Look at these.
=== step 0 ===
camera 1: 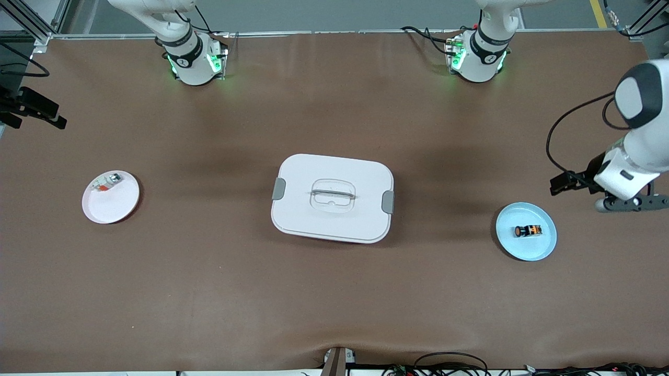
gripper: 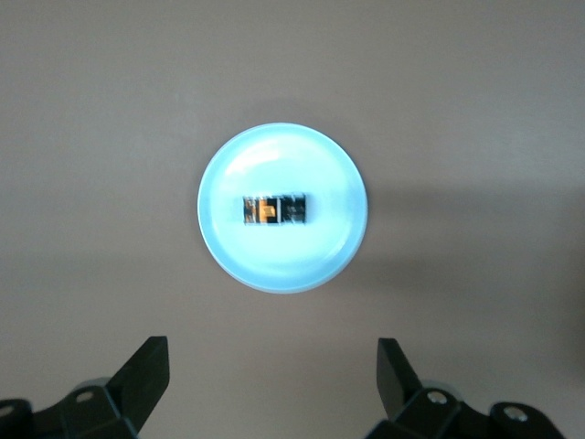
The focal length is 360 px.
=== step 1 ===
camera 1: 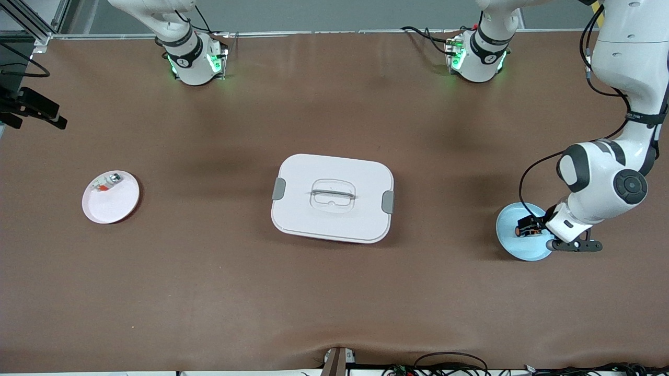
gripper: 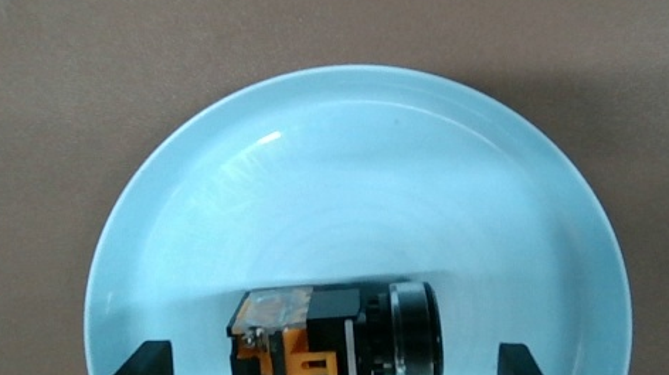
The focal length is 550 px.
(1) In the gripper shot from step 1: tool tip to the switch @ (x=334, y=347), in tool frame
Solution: 0.0 cm to the left / 0.7 cm up / 0.3 cm forward
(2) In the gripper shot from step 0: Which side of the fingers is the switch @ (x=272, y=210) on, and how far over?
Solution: 1.4 cm to the left
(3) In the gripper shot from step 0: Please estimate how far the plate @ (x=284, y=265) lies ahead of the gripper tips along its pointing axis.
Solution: 24.7 cm
